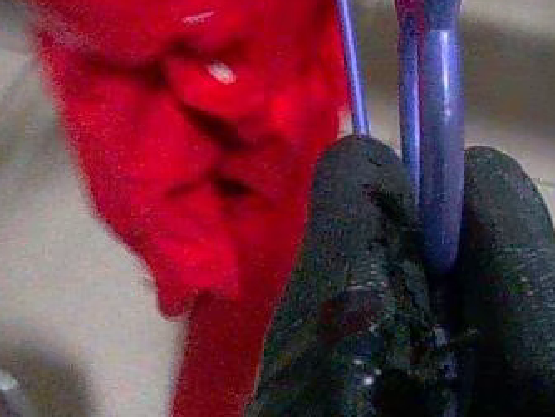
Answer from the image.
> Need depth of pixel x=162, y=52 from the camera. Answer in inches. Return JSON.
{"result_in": 11}
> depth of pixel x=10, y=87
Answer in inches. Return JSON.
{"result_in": 40}
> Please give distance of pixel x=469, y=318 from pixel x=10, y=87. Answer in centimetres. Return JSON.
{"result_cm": 105}
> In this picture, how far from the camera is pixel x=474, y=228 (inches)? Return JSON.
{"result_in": 3}
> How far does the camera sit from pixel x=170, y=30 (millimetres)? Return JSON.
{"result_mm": 266}
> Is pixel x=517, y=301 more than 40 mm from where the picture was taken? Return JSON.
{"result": true}
